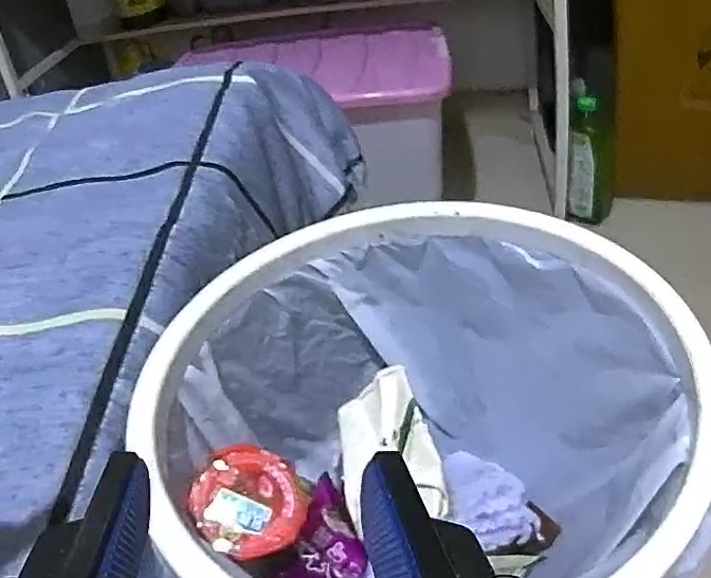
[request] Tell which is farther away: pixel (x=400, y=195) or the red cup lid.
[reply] Pixel (x=400, y=195), it's more distant.
